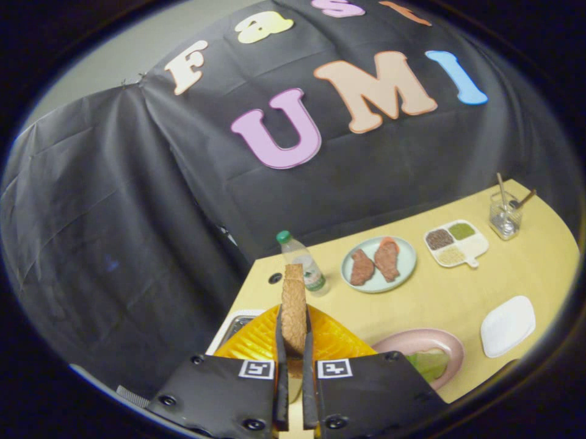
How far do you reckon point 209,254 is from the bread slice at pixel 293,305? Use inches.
They're about 31.5 in apart.
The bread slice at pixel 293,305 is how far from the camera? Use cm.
It's roughly 11.0 cm from the lens.
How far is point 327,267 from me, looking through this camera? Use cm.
Estimated at 60.4 cm.
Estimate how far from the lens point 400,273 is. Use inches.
About 16.9 in.
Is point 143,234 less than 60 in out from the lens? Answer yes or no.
yes
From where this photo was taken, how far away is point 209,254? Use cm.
It's roughly 81.1 cm from the lens.
